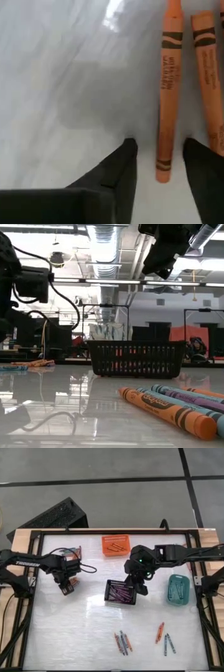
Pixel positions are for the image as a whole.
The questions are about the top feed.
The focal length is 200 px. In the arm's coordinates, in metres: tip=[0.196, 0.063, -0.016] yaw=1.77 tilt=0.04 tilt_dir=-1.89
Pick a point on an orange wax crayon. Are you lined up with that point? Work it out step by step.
Orange wax crayon: pixel (168, 93)
Going straight down, the gripper lands at: (161, 148)
Error right in the picture ≈ 0.002 m
Error up in the picture ≈ 0.034 m
Picture right, in the arm's axes = (cos(yaw), sin(yaw)) = (cos(1.77), sin(1.77)) = (-0.198, 0.980)
Picture up, in the arm's axes = (-sin(yaw), cos(yaw)) = (-0.980, -0.198)
Move = error right * picture right + error up * picture up = 0.002 * (-0.198, 0.980) + 0.034 * (-0.980, -0.198) = (-0.034, -0.005) m
Target = tip + move = (0.196, 0.063) + (-0.034, -0.005) = (0.162, 0.058) m
Distance to move = sqrt((-0.034)^2 + (-0.005)^2) = 0.034 m
Lined up (within 0.02 m)? 0.034 >= 0.02, so no
